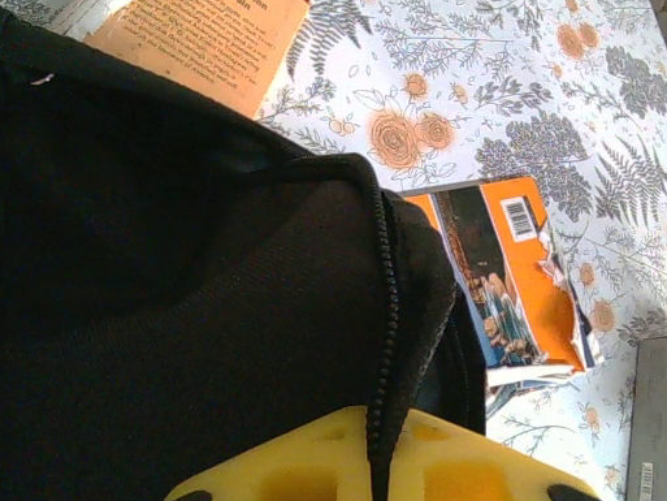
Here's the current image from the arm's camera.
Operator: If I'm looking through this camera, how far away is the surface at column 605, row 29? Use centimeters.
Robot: 54.7cm.
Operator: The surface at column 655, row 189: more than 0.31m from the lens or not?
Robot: yes
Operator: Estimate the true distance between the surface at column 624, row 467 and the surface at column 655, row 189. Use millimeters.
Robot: Best guess: 294mm.
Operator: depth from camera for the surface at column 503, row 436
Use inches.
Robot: Roughly 13.5in.
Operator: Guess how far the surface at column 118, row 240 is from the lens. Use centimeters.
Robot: Estimated at 21.5cm.
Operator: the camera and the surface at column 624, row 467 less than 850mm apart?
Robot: yes
